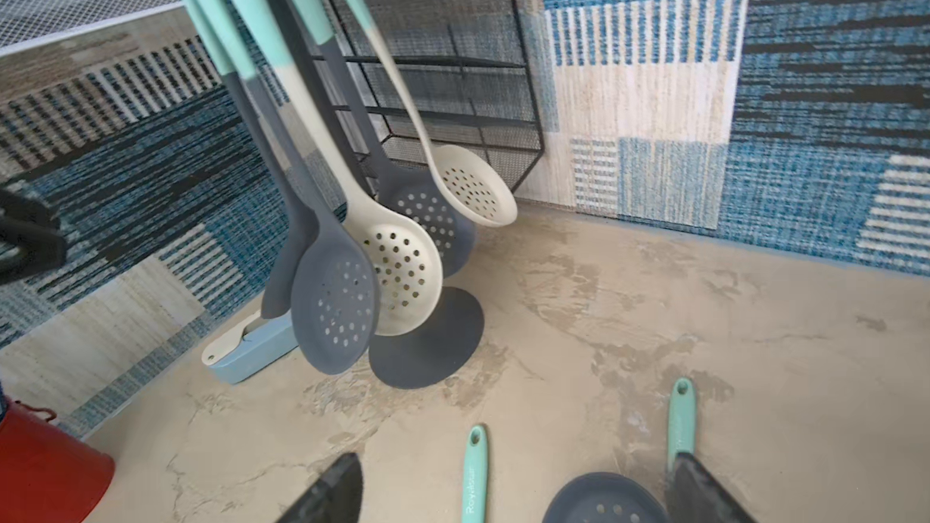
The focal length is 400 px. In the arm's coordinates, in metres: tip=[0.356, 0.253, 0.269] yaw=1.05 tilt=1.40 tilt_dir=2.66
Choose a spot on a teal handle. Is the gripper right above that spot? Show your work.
Teal handle: at (683, 399)
Where the gripper would land: below the picture
Gap right in the picture ≈ 0.099 m
Gap up in the picture ≈ 0.165 m
Picture right, in the arm's axes = (cos(yaw), sin(yaw)) = (cos(1.05), sin(1.05)) = (0.498, 0.867)
Picture up, in the arm's axes = (-sin(yaw), cos(yaw)) = (-0.867, 0.498)
Move = gap right × picture right + gap up × picture up = 0.099 × (0.498, 0.867) + 0.165 × (-0.867, 0.498) = (-0.094, 0.168) m
Goal = tip + move = (0.356, 0.253) + (-0.094, 0.168) = (0.262, 0.421) m
Length of the move = √((-0.094)² + 0.168²) = 0.193 m
Lined up (within 0.02 m)? 0.193 ≥ 0.02, so no
